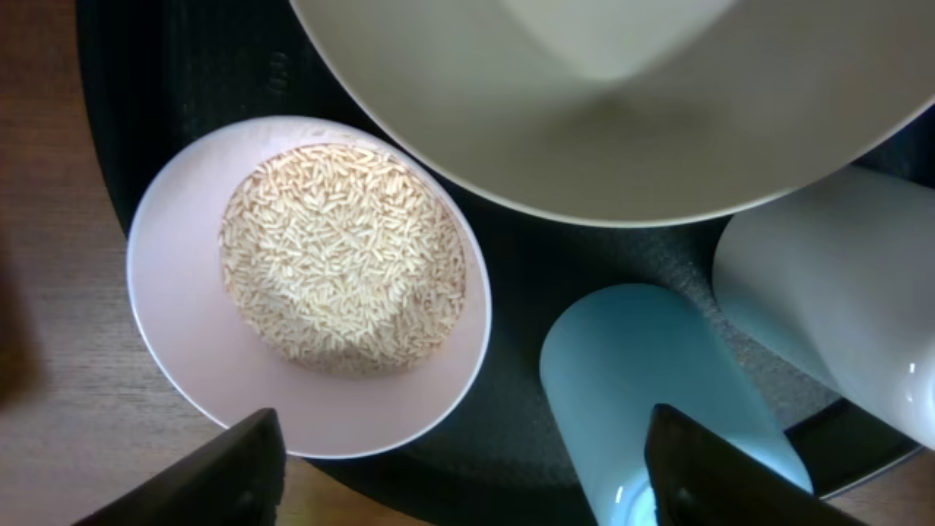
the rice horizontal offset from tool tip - 47 mm to the left.
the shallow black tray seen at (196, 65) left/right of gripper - Left.
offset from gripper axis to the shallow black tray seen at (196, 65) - 103 mm to the left and 62 mm up.
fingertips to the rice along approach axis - 92 mm.
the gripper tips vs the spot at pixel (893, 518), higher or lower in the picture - Higher.
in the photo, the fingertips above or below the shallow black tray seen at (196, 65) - Below.
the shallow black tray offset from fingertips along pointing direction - 122 mm.
